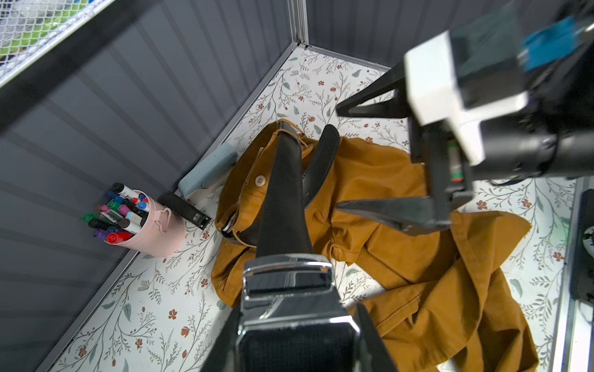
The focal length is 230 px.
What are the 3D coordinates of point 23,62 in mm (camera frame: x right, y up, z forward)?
(-230, 97, 192)

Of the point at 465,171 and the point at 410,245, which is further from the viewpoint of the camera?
the point at 410,245

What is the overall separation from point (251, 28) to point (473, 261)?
0.64 m

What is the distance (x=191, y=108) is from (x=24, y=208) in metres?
0.30

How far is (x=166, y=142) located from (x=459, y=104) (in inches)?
20.02

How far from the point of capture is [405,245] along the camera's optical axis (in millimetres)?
417

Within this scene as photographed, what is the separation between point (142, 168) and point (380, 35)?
653 millimetres

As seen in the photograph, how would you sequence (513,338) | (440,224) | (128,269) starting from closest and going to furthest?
1. (440,224)
2. (513,338)
3. (128,269)

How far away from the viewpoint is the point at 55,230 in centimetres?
36.5

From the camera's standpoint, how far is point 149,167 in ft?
1.53

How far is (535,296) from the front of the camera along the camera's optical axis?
37.6 cm

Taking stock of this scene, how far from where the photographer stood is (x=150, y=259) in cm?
47.6

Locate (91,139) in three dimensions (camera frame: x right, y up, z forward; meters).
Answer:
(-0.327, 0.068, 0.361)

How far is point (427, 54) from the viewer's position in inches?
4.89

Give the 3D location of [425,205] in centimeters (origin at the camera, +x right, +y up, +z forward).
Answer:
(9.4, -1.4, 16.8)

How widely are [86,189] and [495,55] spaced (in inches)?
20.76

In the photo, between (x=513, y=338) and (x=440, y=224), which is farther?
(x=513, y=338)

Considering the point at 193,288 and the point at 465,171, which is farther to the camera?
the point at 193,288

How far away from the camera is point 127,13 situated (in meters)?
0.34

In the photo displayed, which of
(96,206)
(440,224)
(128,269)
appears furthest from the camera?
(128,269)

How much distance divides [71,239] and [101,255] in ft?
0.23

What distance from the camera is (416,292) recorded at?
370 millimetres

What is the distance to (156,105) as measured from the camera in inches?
16.93
